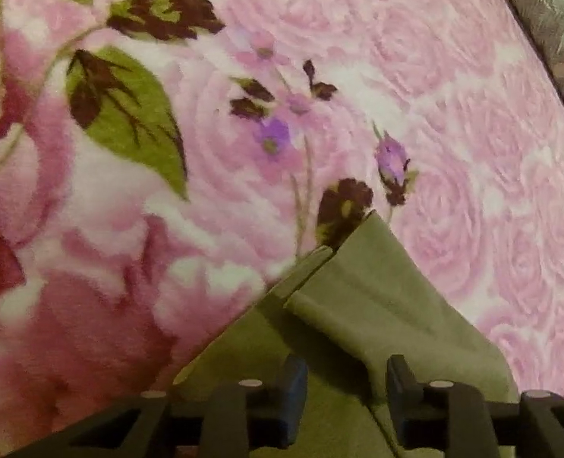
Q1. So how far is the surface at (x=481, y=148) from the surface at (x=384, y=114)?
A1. ~12.9 centimeters

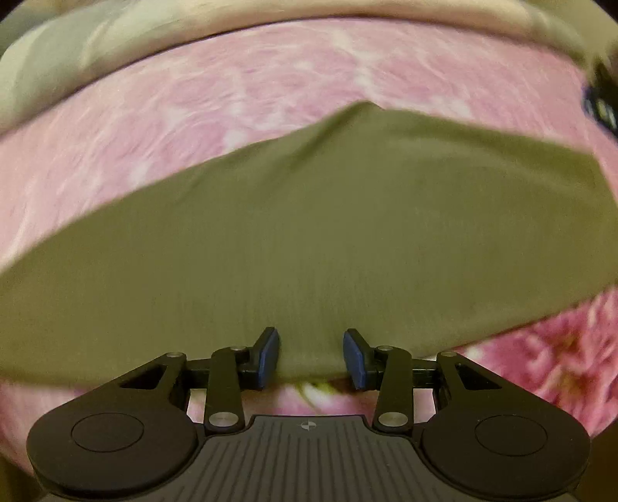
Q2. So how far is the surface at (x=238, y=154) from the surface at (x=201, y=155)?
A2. ~5.8 centimeters

